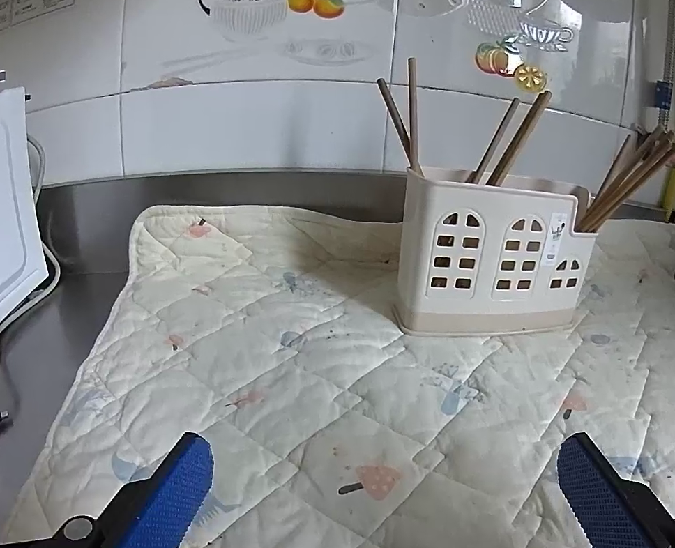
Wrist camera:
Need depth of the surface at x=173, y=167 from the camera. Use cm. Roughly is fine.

50 cm.

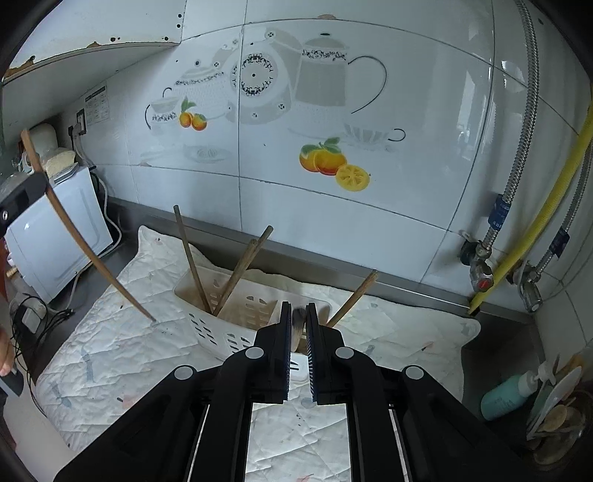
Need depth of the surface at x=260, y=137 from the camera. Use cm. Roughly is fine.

29 cm.

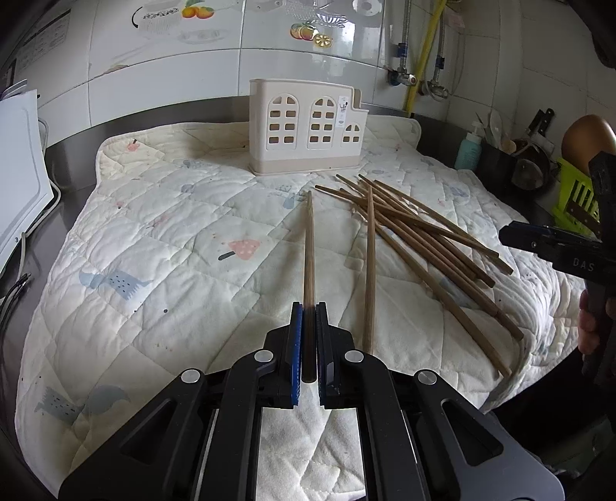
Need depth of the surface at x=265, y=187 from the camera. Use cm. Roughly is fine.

29 cm.

